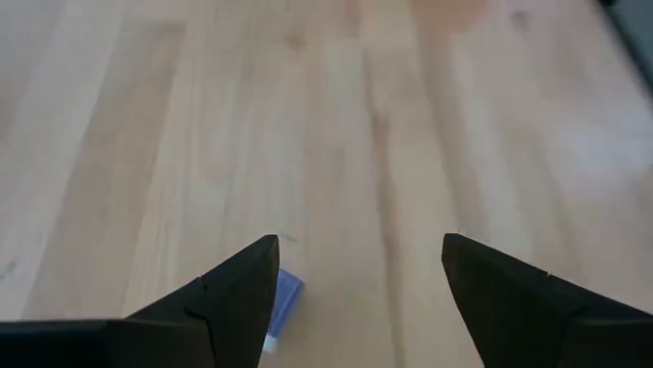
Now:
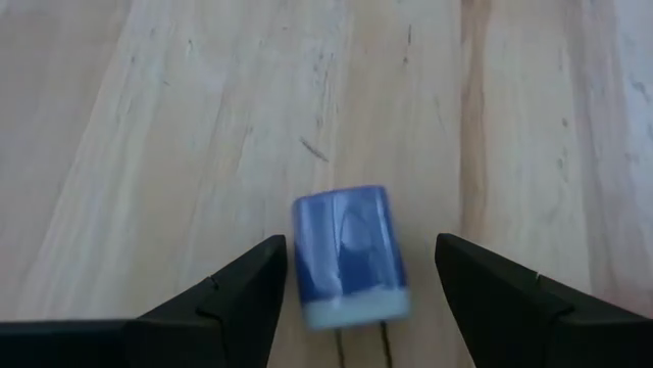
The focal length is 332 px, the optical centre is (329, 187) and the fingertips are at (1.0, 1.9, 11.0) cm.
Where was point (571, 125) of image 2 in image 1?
[449, 211]
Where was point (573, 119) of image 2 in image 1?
[450, 208]
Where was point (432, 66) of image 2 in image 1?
[358, 171]
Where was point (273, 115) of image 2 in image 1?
[260, 217]
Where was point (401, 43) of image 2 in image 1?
[338, 157]
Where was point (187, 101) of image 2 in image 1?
[202, 216]
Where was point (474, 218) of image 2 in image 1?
[395, 274]
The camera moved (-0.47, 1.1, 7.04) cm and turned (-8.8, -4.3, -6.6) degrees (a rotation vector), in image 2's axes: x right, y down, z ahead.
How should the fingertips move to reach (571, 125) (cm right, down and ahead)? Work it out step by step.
Match in image 1: (449, 211)
Lens distortion: small
Without the rotation = (449, 211) rotated by (8.8, 4.3, 6.6) degrees = (477, 175)
Parallax in x = 477 - 571 = -94 px
Pixels from centre = 477 - 329 = 148 px
Depth = (focal length × move right - pixels from centre × move ahead) / parallax = (332 × (-0.47) - 148 × 7.04) / (-94) = (-156.04 - 1041.92) / (-94) = -1197.96 / (-94) = 12.7 cm
Right of the camera ≈ 9.4 cm
Down from the camera ≈ -2.4 cm
From the fingertips = (right, down, depth) - fingertips = (9.4, -2.4, 12.7) - (1.0, 1.9, 11.0) = (8.4, -4.3, 1.7) cm
Is that point where the fingertips would close? no
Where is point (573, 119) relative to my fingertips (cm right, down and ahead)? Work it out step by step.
Match in image 1: (450, 208)
Lens distortion: small
Without the rotation = (450, 208) rotated by (8.8, 4.3, 6.6) degrees = (479, 173)
Parallax in x = 479 - 573 = -94 px
Pixels from centre = 479 - 329 = 150 px
Depth = (focal length × move right - pixels from centre × move ahead) / parallax = (332 × (-0.47) - 150 × 7.04) / (-94) = (-156.04 - 1056) / (-94) = -1212.04 / (-94) = 12.9 cm
Right of the camera = (x - centre x) × depth / focal length = (573 - 329) × 12.9 / 332 = 9.5 cm
Down from the camera = (y - centre y) × depth / focal length = (119 - 187) × 12.9 / 332 = -2.6 cm
From the fingertips = (right, down, depth) - fingertips = (9.5, -2.6, 12.9) - (1.0, 1.9, 11.0) = (8.5, -4.5, 1.9) cm
Is that point where the fingertips would close? no
